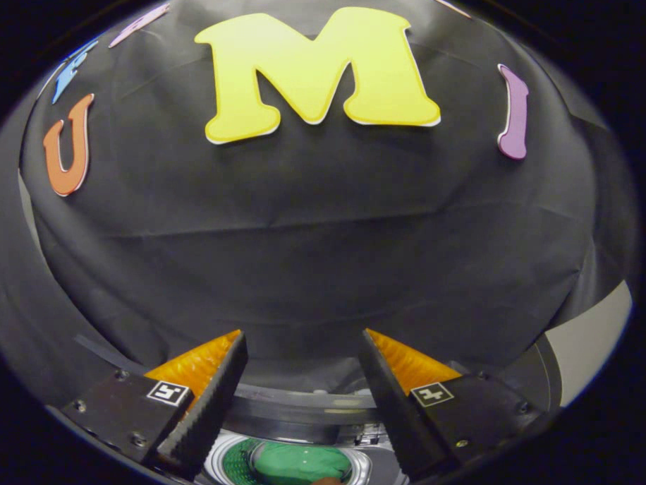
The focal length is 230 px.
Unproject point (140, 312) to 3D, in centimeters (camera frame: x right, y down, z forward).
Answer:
(-51.7, 22.6, 46.0)

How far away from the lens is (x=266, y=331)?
45.5 centimetres

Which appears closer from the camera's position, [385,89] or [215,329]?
[385,89]

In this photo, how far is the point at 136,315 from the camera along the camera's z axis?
1.528ft

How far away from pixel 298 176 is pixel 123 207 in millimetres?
384

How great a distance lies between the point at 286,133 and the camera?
295 mm

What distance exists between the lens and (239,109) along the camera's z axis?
0.26 metres

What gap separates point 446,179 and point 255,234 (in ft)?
1.15

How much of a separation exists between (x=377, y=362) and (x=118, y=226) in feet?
1.85

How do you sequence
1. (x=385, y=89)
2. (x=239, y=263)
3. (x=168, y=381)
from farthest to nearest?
(x=239, y=263)
(x=385, y=89)
(x=168, y=381)

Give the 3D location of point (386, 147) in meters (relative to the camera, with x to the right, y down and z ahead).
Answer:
(0.100, -0.168, 0.312)

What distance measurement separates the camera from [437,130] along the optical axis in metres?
0.29

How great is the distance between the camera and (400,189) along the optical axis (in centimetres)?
34.6

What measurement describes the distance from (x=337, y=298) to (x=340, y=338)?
114mm

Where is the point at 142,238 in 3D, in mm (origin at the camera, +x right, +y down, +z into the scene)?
(-378, -14, 367)

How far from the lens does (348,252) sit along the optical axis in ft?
1.30

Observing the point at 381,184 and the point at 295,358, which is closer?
the point at 381,184

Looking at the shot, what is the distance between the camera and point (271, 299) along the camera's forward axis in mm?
432

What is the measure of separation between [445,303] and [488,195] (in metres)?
0.28

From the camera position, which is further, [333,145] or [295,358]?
[295,358]

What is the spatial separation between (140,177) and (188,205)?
132mm

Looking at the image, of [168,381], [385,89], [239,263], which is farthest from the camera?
[239,263]

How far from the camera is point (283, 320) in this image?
44.8cm
